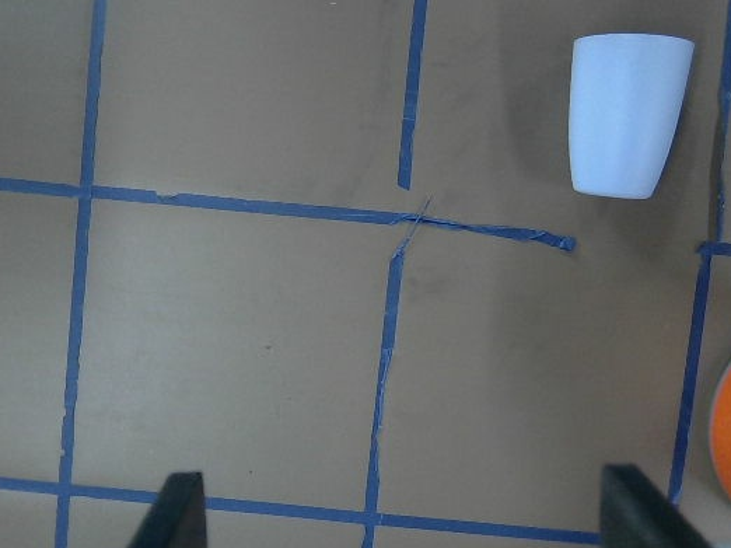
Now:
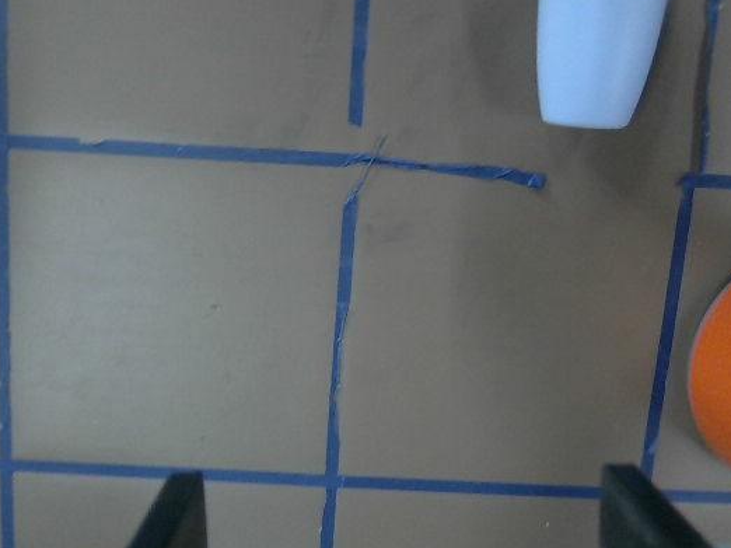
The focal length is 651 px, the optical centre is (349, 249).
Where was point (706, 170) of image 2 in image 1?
[722, 239]
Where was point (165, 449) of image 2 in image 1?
[214, 481]
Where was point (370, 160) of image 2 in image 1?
[416, 219]
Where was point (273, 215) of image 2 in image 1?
[326, 265]
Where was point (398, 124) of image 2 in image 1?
[442, 188]
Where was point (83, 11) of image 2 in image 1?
[169, 81]
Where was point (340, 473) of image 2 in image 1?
[379, 510]
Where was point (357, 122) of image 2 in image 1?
[405, 185]
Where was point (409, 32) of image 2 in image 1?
[455, 108]
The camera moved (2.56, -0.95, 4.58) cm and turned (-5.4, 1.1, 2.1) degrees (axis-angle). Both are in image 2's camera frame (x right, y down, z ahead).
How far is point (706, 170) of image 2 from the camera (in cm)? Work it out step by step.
Same point in image 1: (722, 239)
Lens distortion: small
Corrected for the turn = (722, 239) rotated by (5.4, -1.1, -2.1) degrees = (706, 164)
Shift in y = 164 - 170 = -6 px, too small to triangulate
Depth ≈ 45.8 cm
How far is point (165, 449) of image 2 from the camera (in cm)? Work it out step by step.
Same point in image 1: (214, 481)
Lens distortion: small
Corrected for the turn = (214, 481) rotated by (5.4, -1.1, -2.1) degrees = (212, 420)
Shift in x = 212 - 165 = 47 px
Pixels from centre = 212 - 349 = -137 px
Depth = (focal length · move right - pixels from centre · move ahead) / shift = (651 · 2.56 - (-137) · 4.58) / 47 = (1666.56 - (-627.46)) / 47 = 2294.02 / 47 = 48.8 cm
